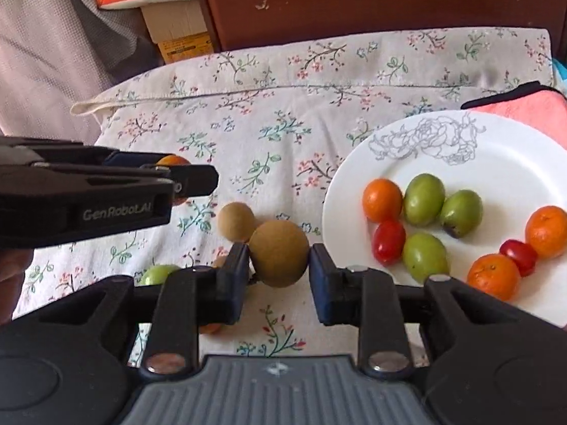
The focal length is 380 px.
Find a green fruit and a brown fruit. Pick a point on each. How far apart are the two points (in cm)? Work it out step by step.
Green fruit: at (424, 198), depth ≈ 22.6 cm
Brown fruit: at (280, 246), depth ≈ 13.5 cm
Gap across the image ≈ 9.2 cm
Depth gap = 22.6 - 13.5 = 9.1 cm
Distance = sqrt(gap across the image^2 + depth gap^2) = sqrt(9.2^2 + 9.1^2) = 12.9 cm
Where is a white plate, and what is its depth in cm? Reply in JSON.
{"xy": [520, 171], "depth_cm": 24.5}
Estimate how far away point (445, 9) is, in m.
0.358
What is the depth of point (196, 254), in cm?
26.4
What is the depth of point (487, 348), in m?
0.055
